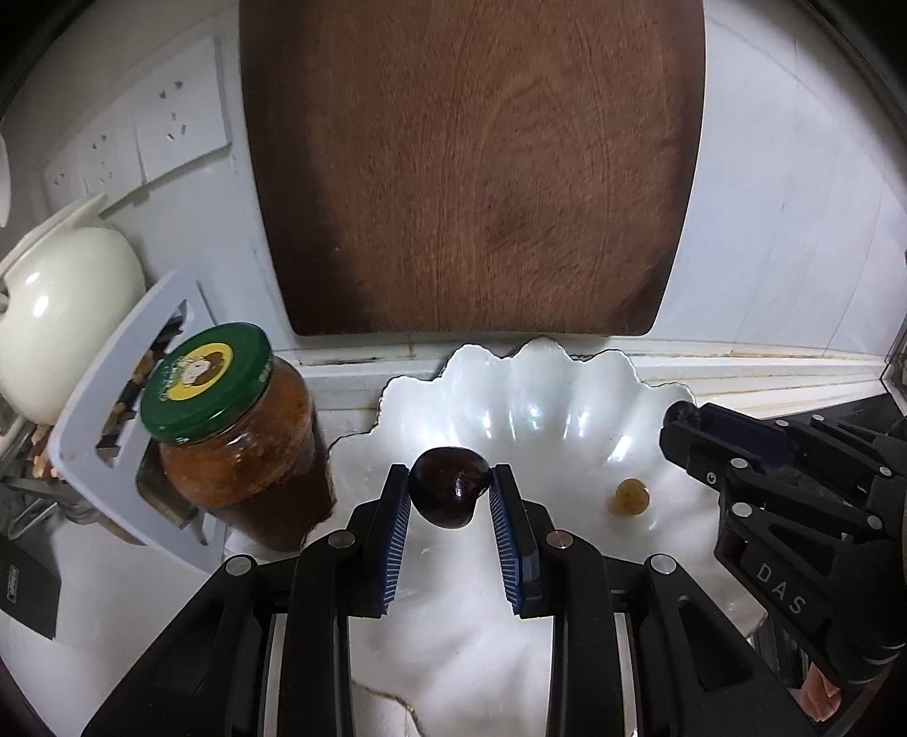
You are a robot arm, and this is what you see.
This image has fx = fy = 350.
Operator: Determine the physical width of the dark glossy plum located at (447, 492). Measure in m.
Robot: 0.024 m
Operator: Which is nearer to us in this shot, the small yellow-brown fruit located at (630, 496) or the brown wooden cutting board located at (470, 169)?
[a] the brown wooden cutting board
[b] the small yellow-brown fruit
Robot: [a]
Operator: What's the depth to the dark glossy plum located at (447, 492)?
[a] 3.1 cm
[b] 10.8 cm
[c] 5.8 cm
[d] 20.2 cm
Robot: [b]
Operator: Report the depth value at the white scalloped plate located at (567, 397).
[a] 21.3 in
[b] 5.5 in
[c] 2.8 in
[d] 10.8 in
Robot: [d]
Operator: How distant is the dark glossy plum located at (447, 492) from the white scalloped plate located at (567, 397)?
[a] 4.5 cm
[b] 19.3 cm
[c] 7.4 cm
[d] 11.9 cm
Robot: [b]
